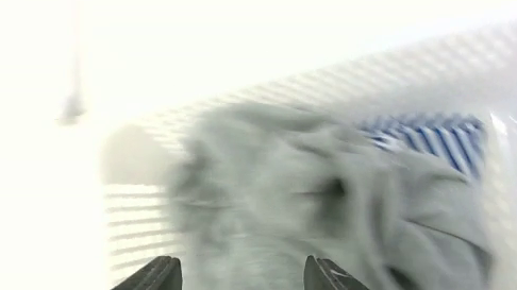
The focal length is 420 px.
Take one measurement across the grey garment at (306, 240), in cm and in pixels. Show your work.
Real size ≈ 23.3 cm
Endpoints: (171, 207), (487, 284)
Size in the image = √((487 − 171)² + (284 − 207)²) = 325 px
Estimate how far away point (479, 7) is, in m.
0.34
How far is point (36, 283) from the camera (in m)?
0.42
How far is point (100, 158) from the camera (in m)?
0.30
